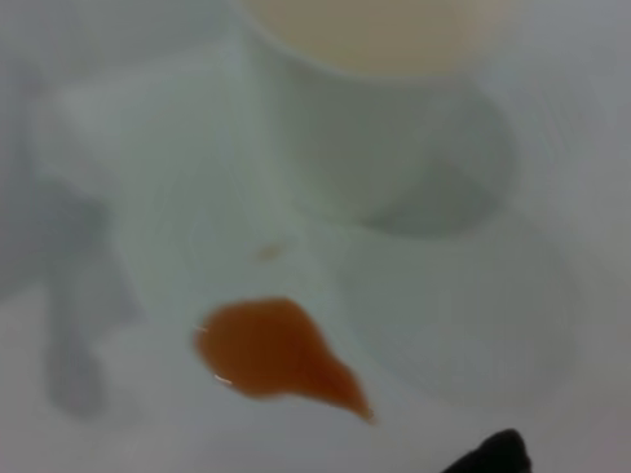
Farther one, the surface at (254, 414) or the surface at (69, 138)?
the surface at (69, 138)

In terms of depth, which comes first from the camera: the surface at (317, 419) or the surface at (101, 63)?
the surface at (317, 419)

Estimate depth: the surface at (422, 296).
about 27.6 cm

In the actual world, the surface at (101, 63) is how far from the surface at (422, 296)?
about 15.4 cm

